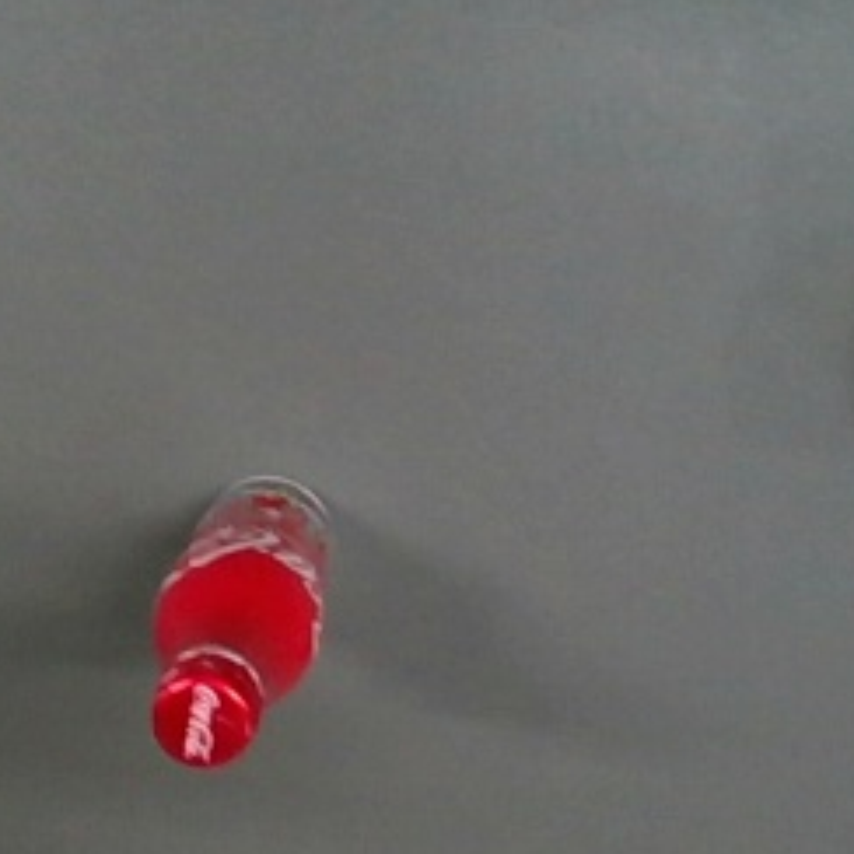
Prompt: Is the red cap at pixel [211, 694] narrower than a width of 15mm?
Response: No.

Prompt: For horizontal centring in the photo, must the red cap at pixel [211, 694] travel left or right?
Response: right

